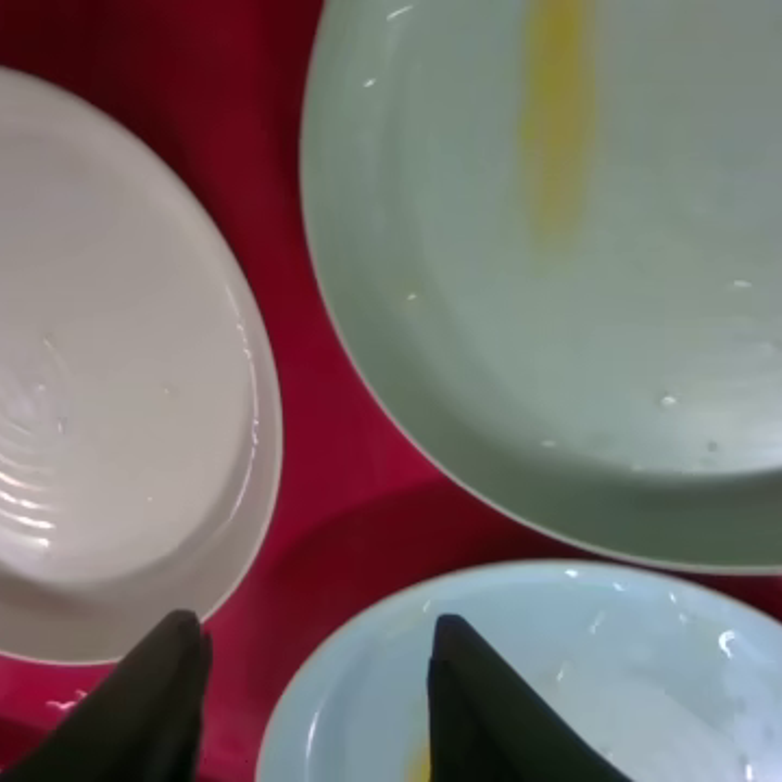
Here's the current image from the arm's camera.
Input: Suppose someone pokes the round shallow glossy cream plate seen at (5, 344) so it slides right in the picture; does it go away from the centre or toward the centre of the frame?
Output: Toward the centre
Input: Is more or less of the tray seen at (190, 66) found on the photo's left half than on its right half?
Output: More
